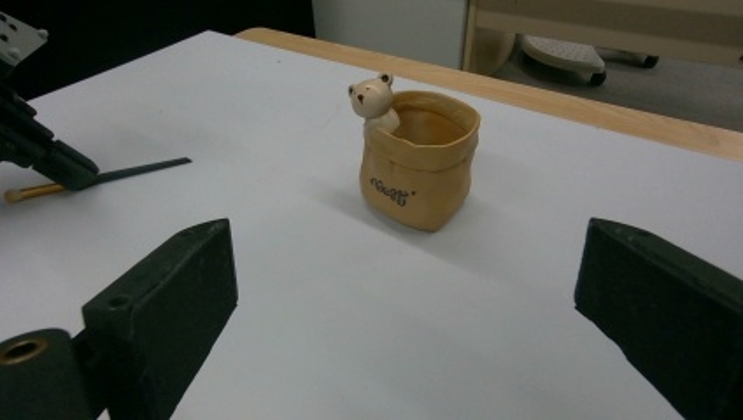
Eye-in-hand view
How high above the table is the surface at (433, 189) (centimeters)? 4.1 cm
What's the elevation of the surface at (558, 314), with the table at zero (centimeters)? 0.0 cm
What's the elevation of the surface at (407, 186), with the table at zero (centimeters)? 4.3 cm
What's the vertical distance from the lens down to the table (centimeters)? 20.9 cm
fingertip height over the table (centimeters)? 12.7 cm
